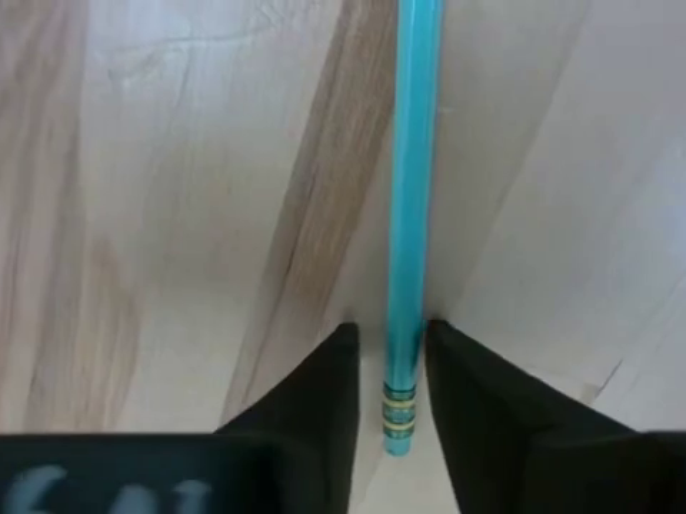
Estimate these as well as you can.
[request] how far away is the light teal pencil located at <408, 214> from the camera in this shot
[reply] 0.088 m
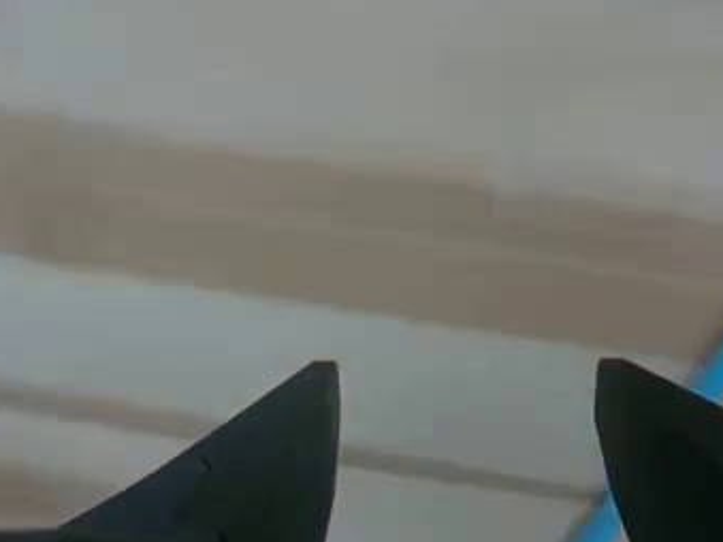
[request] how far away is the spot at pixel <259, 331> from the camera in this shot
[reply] 0.186 m
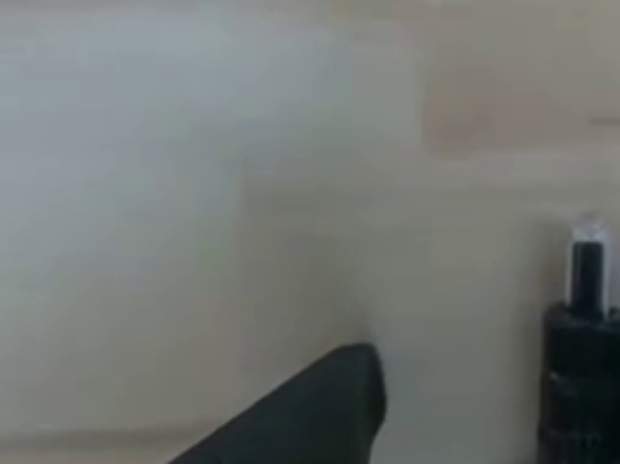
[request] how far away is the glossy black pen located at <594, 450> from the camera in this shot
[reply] 0.095 m
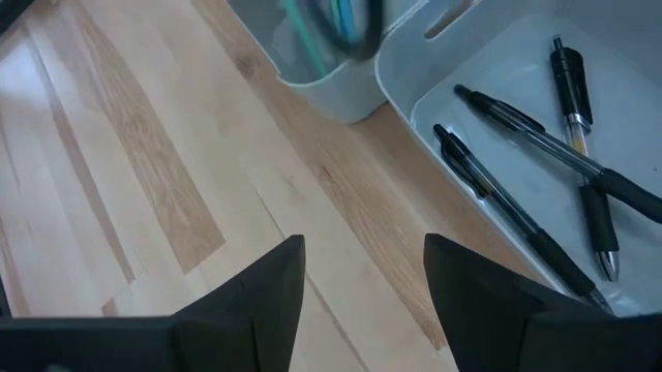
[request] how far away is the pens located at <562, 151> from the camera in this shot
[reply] 0.192 m
